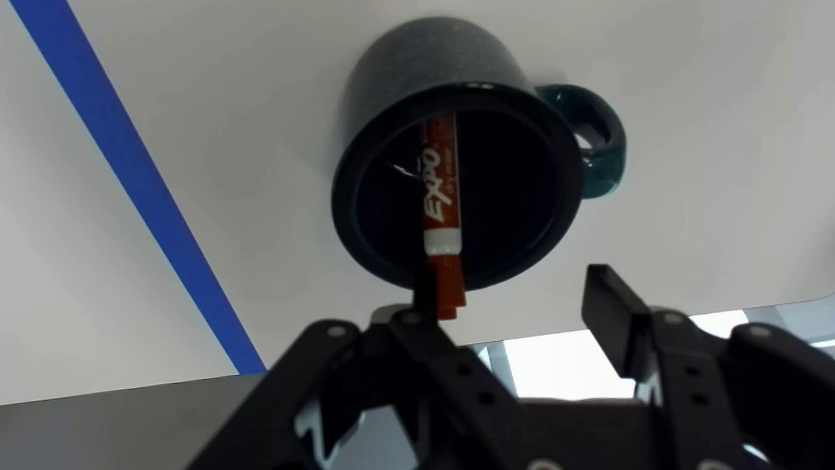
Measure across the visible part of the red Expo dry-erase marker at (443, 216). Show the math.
Actual span ≈ 1.6 cm
Edges: (423, 218), (461, 216)
Span in pixels = √((461 − 423)² + (218 − 216)²) = 38 px
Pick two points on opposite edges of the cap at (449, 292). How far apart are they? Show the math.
Actual span ≈ 2.7 cm
Edges: (443, 255), (454, 317)
Span in pixels = √((454 − 443)² + (317 − 255)²) = 63 px
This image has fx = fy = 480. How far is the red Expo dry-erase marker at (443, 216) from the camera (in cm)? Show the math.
Distance from the camera = focal length × actual span / span in pixels = 480 × 1.6 / 38 = 20.2 cm
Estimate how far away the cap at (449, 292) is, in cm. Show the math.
Distance from the camera = focal length × actual span / span in pixels = 480 × 2.7 / 63 = 20.6 cm
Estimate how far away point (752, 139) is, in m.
0.291
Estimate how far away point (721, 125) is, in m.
0.283
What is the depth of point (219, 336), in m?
0.369
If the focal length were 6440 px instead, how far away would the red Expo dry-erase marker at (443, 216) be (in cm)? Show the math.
Distance from the camera = focal length × actual span / span in pixels = 6440 × 1.6 / 38 = 271.2 cm
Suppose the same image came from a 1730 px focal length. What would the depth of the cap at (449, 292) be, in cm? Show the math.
Distance from the camera = focal length × actual span / span in pixels = 1730 × 2.7 / 63 = 74.1 cm
